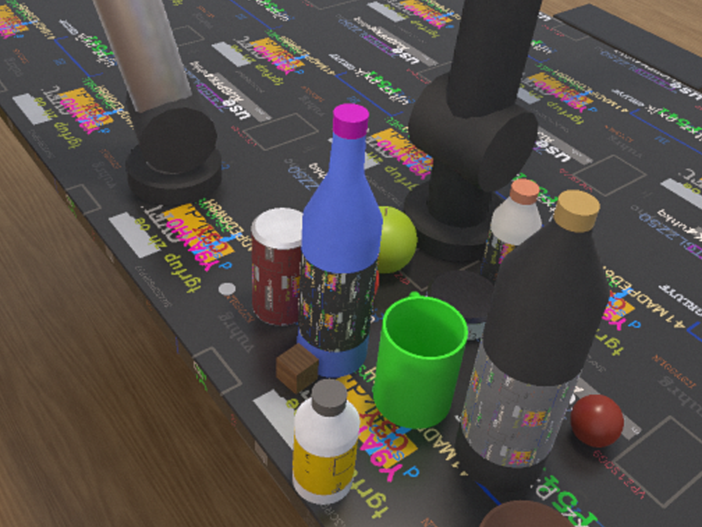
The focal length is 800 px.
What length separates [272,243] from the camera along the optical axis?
2.669 ft

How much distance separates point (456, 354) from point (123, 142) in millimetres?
630

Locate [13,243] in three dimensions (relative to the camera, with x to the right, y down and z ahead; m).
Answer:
(-0.797, -0.048, 1.876)

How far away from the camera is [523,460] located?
726 millimetres

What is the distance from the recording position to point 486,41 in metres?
0.828

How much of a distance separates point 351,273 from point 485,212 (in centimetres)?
30.4

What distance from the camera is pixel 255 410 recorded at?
31.81 inches

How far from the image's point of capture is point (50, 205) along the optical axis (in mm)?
1987

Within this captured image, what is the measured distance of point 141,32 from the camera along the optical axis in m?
0.887

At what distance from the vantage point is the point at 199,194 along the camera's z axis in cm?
103.8

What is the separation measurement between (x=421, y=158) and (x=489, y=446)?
0.537 metres

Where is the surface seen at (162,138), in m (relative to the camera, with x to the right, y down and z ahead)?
(-0.232, -0.153, 0.970)

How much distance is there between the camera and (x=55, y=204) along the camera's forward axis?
1.992 metres

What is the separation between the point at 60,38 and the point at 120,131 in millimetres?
320

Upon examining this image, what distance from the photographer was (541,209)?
42.75 inches

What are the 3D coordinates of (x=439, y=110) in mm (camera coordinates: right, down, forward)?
(102, -176, 910)

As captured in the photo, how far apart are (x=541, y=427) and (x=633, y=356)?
0.842 feet
